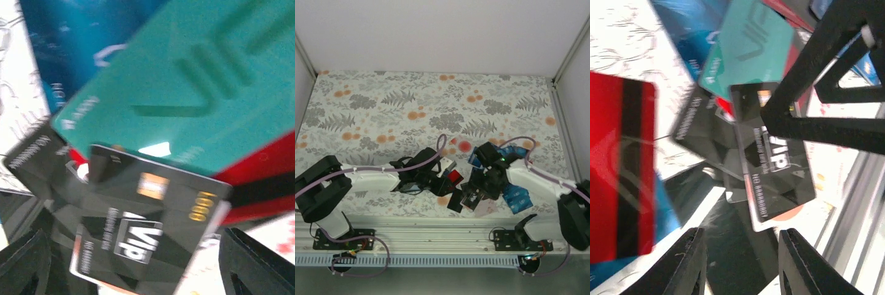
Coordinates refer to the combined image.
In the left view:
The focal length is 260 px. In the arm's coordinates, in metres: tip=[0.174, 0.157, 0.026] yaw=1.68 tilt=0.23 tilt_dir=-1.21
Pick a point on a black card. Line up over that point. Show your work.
Black card: pixel (147, 215)
Going straight down, the gripper lands at: (147, 207)
Gap right in the picture: about -0.001 m
Gap up in the picture: about -0.005 m
Picture right, in the arm's axes = (cos(yaw), sin(yaw)) = (cos(1.68), sin(1.68)) = (-0.109, 0.994)
Picture up, in the arm's axes = (-sin(yaw), cos(yaw)) = (-0.994, -0.109)
Move = gap right * picture right + gap up * picture up = -0.001 * (-0.109, 0.994) + (-0.005) * (-0.994, -0.109) = (0.005, 0.000) m
Target = tip + move = (0.174, 0.157) + (0.005, 0.000) = (0.179, 0.157) m
Length of the move = sqrt(0.005^2 + 0.000^2) = 0.005 m
Lined up before the move (within 0.02 m)? 0.005 < 0.02, so yes
